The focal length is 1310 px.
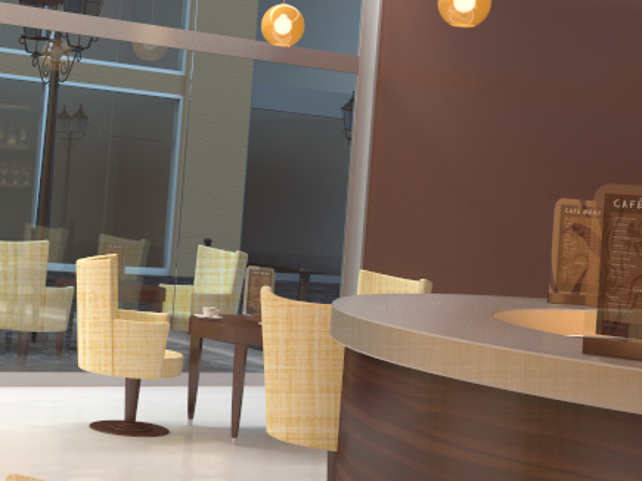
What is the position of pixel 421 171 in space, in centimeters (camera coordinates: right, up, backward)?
(75, 53, -1011)

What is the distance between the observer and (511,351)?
10.6ft

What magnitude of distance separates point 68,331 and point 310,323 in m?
3.82

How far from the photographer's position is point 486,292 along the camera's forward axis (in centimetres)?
949

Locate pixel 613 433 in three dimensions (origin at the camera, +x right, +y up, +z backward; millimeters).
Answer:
(658, -435, -3129)

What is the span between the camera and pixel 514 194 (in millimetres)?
9299

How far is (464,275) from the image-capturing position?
9.69m

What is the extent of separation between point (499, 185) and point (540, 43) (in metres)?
1.03

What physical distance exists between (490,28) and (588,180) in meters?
1.50

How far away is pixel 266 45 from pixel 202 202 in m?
1.33

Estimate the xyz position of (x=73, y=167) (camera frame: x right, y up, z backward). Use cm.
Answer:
(-175, 51, -913)

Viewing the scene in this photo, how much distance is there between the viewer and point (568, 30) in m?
8.92

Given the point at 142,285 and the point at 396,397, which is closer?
the point at 396,397

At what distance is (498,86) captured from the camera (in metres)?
9.47

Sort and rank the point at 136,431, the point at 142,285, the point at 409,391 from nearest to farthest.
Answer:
the point at 409,391
the point at 136,431
the point at 142,285

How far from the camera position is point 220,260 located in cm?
992

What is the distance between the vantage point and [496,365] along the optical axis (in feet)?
10.7

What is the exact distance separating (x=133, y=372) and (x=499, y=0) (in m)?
3.96

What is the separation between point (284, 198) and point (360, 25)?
156 cm

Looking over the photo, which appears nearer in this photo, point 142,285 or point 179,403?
point 179,403

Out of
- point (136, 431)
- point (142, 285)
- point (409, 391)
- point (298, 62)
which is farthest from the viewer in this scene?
point (298, 62)

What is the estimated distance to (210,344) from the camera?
992 centimetres

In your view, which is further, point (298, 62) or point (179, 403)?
point (298, 62)
